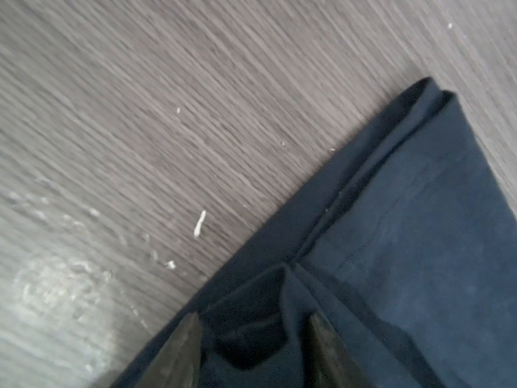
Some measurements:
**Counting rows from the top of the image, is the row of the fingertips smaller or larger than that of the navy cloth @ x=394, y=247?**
Larger.

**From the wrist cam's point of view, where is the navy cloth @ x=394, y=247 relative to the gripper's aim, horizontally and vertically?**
Right by 0.065 metres / up by 0.019 metres.

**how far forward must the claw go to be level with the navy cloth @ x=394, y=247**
0.024 metres.

